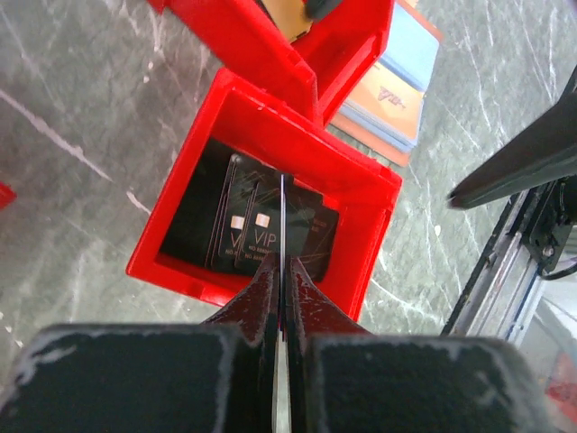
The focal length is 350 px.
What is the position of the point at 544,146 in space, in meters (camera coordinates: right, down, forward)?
(0.089, -0.025, 0.121)

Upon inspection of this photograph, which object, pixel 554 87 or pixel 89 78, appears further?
pixel 554 87

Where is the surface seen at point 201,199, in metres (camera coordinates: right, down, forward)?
(-0.060, -0.013, 0.248)

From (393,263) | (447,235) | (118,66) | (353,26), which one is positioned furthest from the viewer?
(447,235)

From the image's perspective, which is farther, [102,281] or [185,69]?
[185,69]

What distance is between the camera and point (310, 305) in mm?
92

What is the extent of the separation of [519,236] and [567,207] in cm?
8.6

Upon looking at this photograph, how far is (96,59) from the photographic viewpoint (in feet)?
0.758

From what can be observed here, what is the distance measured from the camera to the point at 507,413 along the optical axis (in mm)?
34

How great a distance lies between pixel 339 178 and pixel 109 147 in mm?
161

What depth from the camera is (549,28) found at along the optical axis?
1.575ft

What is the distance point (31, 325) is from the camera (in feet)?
0.694

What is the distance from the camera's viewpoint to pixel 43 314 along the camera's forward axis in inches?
8.45

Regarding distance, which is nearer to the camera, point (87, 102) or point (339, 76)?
point (87, 102)

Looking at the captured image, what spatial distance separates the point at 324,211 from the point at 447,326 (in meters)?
0.206

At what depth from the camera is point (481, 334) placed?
39.5 cm

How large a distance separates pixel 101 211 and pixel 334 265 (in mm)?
181

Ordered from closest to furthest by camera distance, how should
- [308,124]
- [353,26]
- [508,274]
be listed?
[308,124] → [353,26] → [508,274]

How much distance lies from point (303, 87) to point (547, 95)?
1.426 ft

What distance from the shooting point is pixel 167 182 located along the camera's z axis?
6.93 inches

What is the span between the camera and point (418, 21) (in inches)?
14.06

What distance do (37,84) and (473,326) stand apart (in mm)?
453

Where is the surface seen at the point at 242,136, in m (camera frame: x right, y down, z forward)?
(-0.031, -0.057, 0.244)
